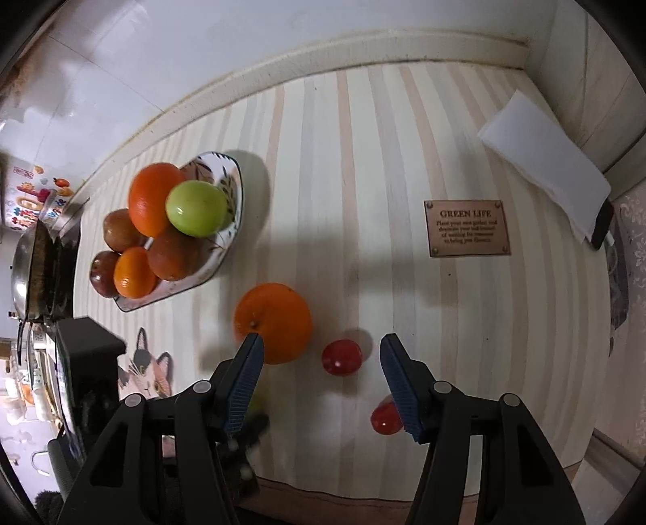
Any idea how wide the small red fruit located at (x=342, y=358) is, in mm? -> I'd put it at 30 millimeters.
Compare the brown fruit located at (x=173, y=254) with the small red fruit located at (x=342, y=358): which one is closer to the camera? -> The small red fruit is the nearer one.
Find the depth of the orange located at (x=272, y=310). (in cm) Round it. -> Its depth is about 17 centimeters.
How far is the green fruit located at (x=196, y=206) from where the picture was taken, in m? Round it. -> Roughly 0.19 meters from the viewpoint.
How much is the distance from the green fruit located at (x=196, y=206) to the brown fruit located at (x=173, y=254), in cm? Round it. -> 5 centimeters or so.
